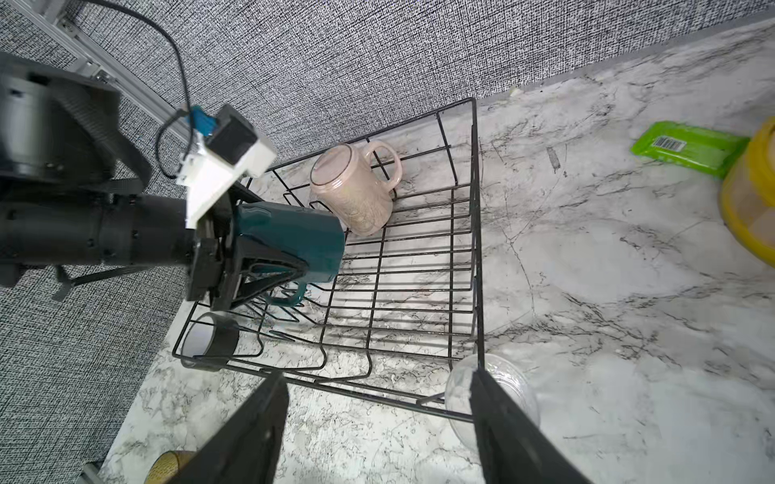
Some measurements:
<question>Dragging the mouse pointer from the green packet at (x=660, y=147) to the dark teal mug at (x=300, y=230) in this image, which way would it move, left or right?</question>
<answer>left</answer>
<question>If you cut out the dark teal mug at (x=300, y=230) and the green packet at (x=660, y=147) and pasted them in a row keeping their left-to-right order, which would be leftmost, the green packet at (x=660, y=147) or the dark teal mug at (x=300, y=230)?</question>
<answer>the dark teal mug</answer>
